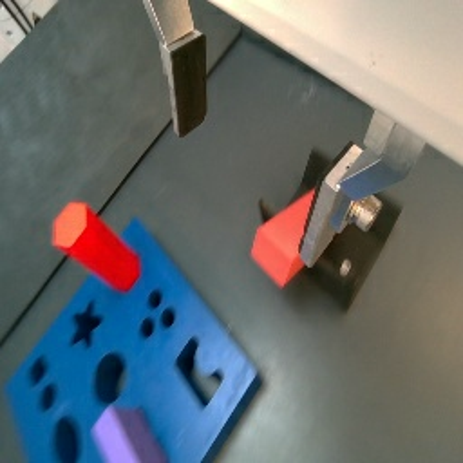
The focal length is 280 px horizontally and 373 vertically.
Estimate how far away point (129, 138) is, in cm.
48.1
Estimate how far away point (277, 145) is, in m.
0.43
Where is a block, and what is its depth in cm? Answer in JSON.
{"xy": [120, 434], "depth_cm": 24.7}
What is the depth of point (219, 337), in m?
0.31
